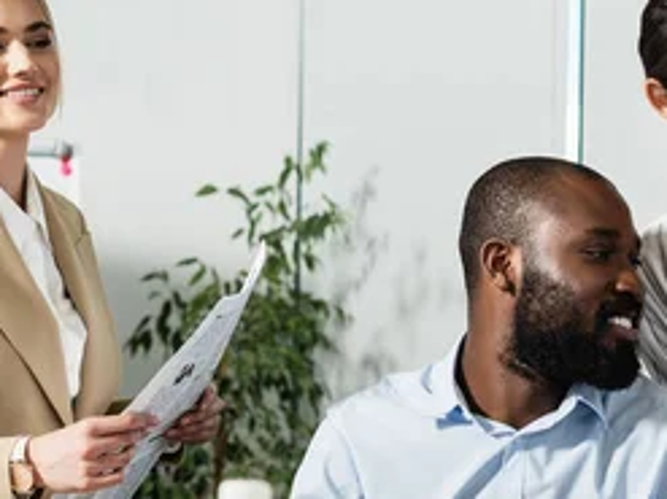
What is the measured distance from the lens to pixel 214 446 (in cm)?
446

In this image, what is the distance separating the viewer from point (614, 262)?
2105 millimetres

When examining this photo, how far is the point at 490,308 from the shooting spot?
2.18m

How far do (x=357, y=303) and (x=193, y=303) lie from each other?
0.44m

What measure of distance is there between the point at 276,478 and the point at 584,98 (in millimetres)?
1513

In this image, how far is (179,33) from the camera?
4735mm

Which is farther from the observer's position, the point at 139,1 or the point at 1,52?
the point at 139,1

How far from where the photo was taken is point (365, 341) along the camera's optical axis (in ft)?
15.3

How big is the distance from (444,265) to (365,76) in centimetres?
53

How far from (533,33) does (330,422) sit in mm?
2372

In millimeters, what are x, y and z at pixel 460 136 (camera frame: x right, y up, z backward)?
(302, 271, -4408)

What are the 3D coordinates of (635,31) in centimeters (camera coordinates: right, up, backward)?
(56, 41, -343)

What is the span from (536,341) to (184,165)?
269cm

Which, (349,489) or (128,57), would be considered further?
(128,57)

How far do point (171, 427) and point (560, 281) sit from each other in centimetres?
51

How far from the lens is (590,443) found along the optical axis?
84.2 inches

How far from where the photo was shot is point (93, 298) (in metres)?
2.21

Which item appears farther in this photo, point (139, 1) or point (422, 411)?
point (139, 1)

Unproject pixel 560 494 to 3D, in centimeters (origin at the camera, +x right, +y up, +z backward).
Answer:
(26, -28, -213)

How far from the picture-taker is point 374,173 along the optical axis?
15.0 feet

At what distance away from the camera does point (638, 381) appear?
7.13ft
